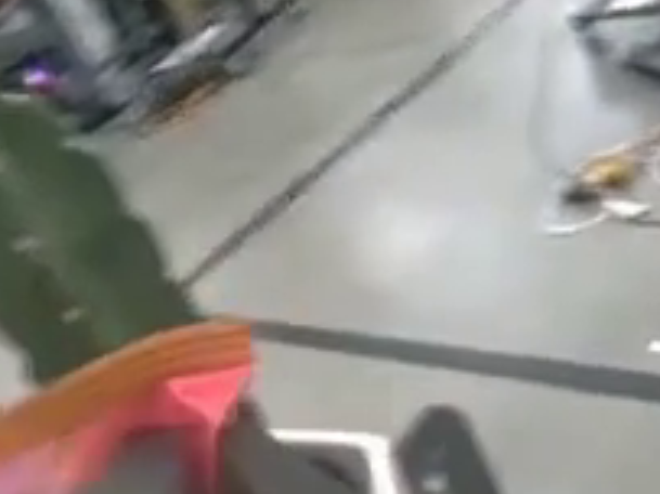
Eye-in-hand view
[request] Which sits in front relative to the camera, the spot at (593, 95) or the spot at (316, 82)? Tell me briefly.
[reply] Going with the spot at (593, 95).
[request] Could you estimate how far the spot at (352, 349) is from the camera? Tell me briefly.
[reply] 8.0 ft.
[request] How far away from the viewer does the spot at (235, 154) sit? Tell me briefly.
[reply] 12.4 ft, roughly.
[request] Which is the closer of the two, the spot at (284, 164) or the spot at (473, 160)? Tell me briefly.
[reply] The spot at (473, 160).
[request] Camera-to-spot at (414, 219) range? Tell me briefly.
[reply] 9.3 ft from the camera.
